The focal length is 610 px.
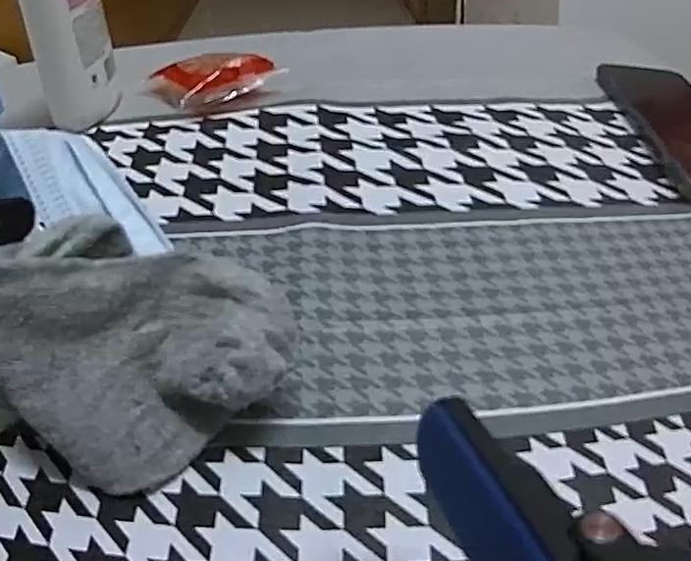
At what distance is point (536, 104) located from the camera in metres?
0.366

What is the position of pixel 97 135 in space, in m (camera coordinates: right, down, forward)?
(-0.155, -0.092, 0.349)

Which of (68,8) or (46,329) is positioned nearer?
(46,329)

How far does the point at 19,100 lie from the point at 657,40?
1376 millimetres

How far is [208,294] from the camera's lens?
6.93 inches

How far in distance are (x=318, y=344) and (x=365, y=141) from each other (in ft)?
0.496

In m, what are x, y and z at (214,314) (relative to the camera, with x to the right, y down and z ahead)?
(-0.038, 0.010, 0.174)

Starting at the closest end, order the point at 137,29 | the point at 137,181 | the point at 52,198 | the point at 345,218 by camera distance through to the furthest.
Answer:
the point at 52,198 → the point at 345,218 → the point at 137,181 → the point at 137,29

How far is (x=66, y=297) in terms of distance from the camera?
0.498 feet

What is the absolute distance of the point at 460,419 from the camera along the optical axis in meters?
0.107

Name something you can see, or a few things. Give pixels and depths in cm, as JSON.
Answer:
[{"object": "mask", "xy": [73, 178], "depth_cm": 21.1}, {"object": "white pump bottle", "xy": [63, 17], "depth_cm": 30.5}, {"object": "grey sock", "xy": [122, 340], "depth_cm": 16.7}, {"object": "red snack packet", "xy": [214, 77], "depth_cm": 35.2}, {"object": "dark phone", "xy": [690, 139], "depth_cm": 30.9}]

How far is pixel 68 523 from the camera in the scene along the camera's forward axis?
15.7 centimetres

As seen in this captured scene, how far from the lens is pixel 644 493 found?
166 mm

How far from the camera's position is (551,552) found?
7.5 cm

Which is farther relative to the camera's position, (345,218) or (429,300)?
(345,218)

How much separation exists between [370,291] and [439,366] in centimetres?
4.5

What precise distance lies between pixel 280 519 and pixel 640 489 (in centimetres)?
11.3

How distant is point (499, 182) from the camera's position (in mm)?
297
